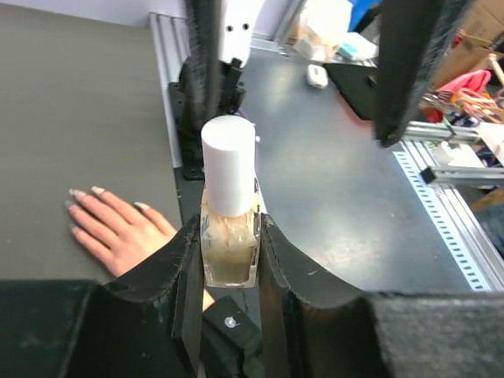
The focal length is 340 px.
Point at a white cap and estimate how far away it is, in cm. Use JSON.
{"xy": [227, 135], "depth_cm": 9.5}
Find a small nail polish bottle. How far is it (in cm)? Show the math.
Pixel: (231, 217)
Edges: (202, 201), (259, 201)
Span in the image = 259 − 202 = 57 px
Real span ≈ 1.9 cm
Depth = focal length × real span / span in the image = 340 × 1.9 / 57 = 11.3 cm
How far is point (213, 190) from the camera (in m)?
0.106
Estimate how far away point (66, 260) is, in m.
0.375
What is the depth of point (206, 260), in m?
0.119
